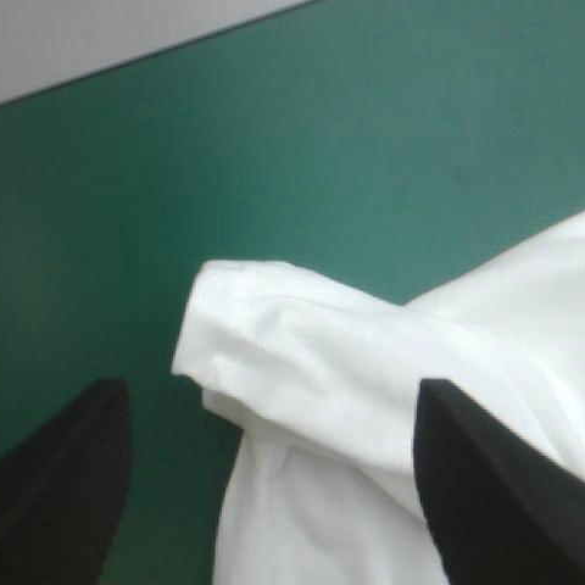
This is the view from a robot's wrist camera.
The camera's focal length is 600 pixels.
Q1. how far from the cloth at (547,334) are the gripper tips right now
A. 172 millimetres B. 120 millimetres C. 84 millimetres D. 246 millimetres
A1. A.

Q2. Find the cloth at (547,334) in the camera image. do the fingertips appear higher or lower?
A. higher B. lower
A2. B.

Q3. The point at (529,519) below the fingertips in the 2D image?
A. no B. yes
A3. B.

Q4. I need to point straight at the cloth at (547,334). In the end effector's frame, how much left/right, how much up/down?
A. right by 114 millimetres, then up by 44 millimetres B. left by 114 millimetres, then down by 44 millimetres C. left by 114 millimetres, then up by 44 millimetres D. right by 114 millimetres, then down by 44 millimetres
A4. D.

